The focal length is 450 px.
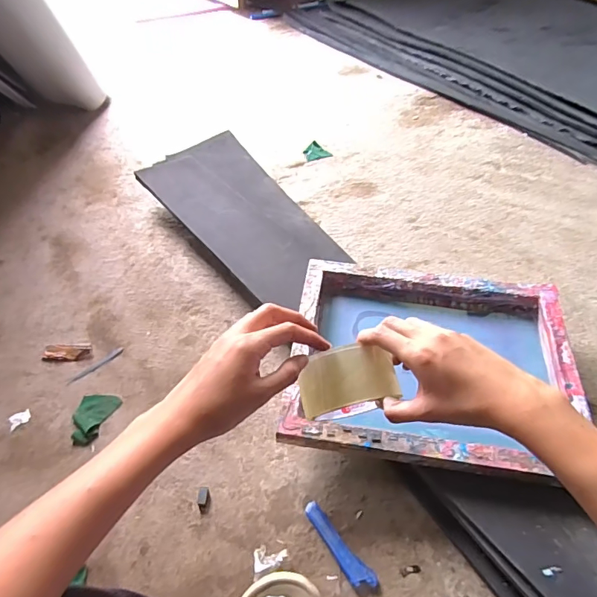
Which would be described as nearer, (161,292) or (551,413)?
(551,413)

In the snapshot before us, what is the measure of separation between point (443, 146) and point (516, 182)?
0.231 metres

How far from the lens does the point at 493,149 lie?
4.116ft

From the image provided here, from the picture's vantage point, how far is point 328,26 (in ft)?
5.989

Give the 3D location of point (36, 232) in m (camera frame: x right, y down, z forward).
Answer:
(-0.605, -0.152, 1.040)

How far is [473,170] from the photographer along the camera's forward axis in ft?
3.910

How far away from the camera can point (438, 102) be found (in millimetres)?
1421

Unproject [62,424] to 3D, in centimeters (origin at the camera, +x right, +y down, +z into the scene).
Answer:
(-39.3, 21.0, 74.8)

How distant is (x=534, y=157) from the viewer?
48.54 inches

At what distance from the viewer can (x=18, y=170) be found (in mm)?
1235

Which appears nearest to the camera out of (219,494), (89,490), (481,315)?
(89,490)

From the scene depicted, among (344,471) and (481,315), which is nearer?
(344,471)

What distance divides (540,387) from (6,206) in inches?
48.10

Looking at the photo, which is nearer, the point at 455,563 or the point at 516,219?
the point at 455,563

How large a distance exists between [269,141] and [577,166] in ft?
2.743

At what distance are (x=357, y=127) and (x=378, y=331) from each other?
110.3cm

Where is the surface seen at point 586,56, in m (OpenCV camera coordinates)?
(0.988, -0.827, 1.538)

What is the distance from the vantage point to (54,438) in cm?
73.4

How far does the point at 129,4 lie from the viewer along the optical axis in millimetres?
2059

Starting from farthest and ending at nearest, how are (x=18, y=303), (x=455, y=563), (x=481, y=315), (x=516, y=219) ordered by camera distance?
(x=516, y=219) > (x=18, y=303) > (x=481, y=315) > (x=455, y=563)

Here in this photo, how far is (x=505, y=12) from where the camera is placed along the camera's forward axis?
1744 millimetres

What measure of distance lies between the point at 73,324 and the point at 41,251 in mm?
241

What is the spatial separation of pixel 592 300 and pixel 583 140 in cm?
56.8
